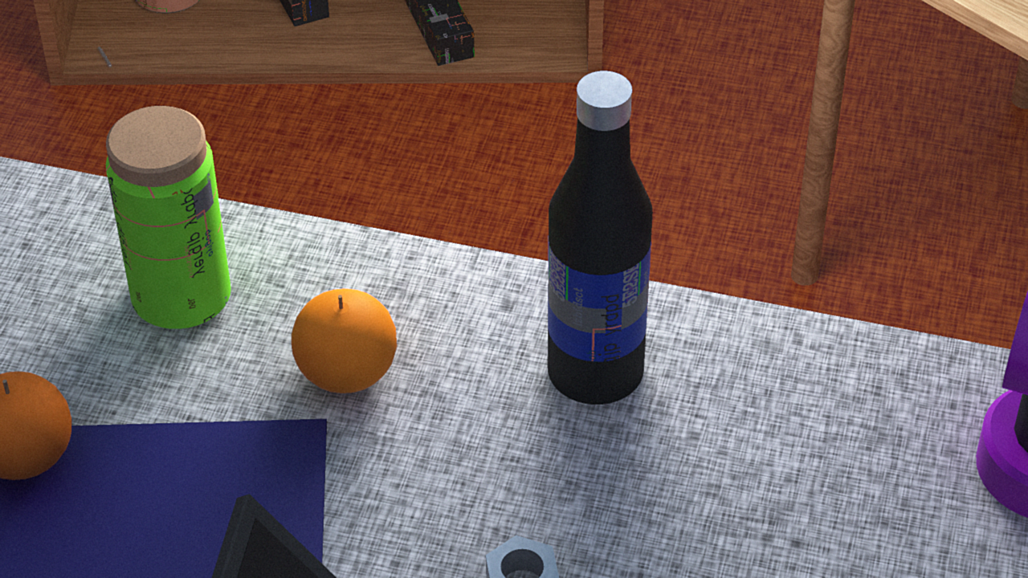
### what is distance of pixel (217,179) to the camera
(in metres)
I'd say 2.44 m.

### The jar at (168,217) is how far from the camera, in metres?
It's 1.35 m away.

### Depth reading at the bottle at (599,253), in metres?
Roughly 1.28 m from the viewpoint.

